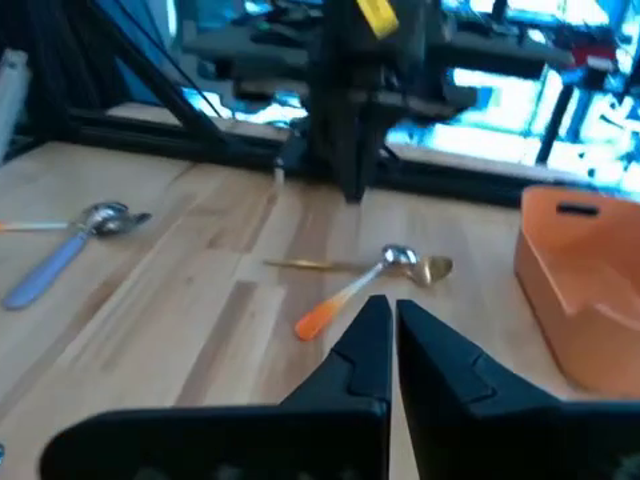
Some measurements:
Which of the spot at (210, 388) or the spot at (142, 39) is the shorter distance from the camera? Between the spot at (210, 388) and the spot at (142, 39), the one more in the foreground is the spot at (210, 388).
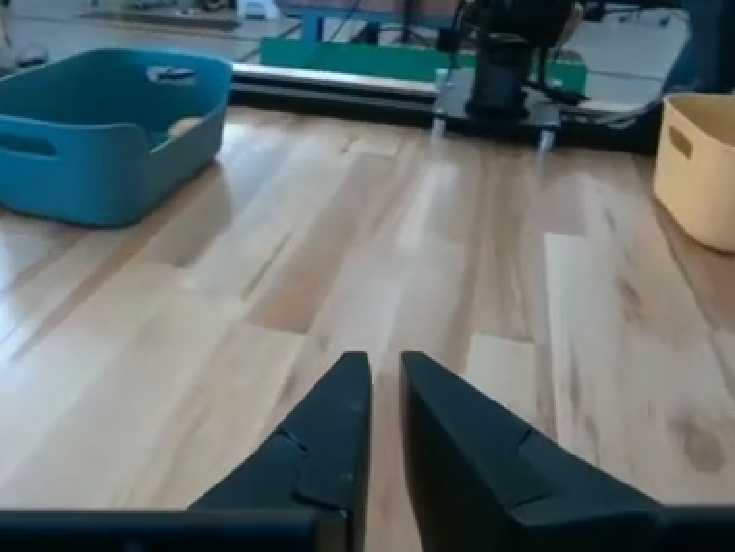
Which of the spot at (116, 112) or the spot at (597, 452) is the shorter distance from the camera? Between the spot at (116, 112) and the spot at (597, 452), the one more in the foreground is the spot at (597, 452).
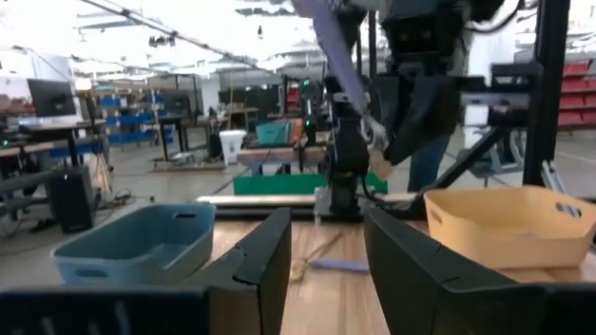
Which of the spot at (418, 18) or the spot at (19, 153) is the shorter distance from the camera? Between the spot at (418, 18) and the spot at (19, 153), the one more in the foreground is the spot at (418, 18).
